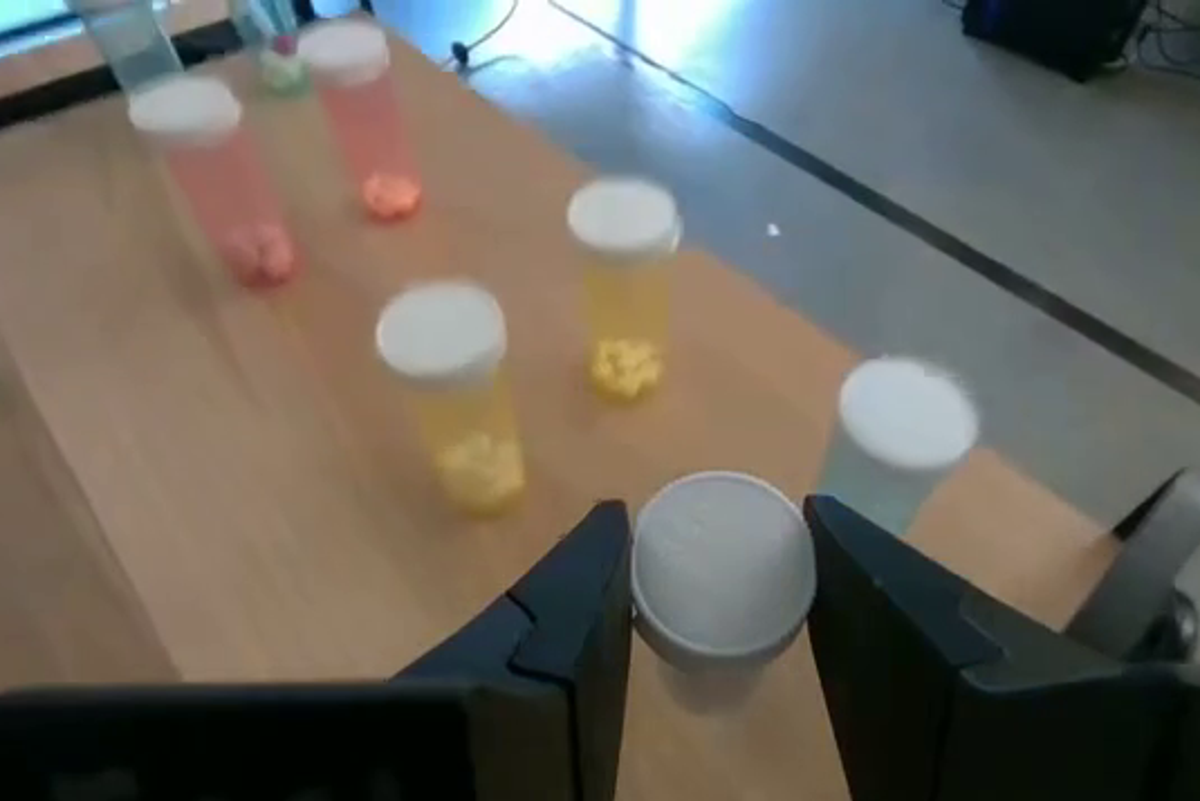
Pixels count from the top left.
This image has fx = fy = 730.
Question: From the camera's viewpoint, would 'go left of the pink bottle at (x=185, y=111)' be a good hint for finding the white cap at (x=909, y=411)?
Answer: No.

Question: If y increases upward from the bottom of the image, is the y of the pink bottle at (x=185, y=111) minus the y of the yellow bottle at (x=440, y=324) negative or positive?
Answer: Positive.

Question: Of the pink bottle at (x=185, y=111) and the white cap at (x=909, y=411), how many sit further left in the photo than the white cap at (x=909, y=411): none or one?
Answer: One.

